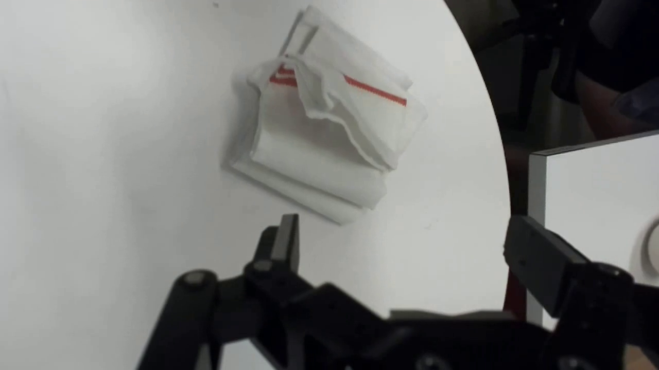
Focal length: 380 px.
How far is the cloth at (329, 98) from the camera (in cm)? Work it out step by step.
Actual size ≈ 17.3 cm
Edges: (279, 193), (360, 41)
Size in pixels = √((360 − 279)² + (193 − 41)²) = 172 px
Distance = focal length × actual size ÷ size in pixels = 380 × 17.3 ÷ 172 = 38.2 cm
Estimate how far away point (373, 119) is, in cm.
36.3
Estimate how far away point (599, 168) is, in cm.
54.0
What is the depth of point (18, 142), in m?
0.296
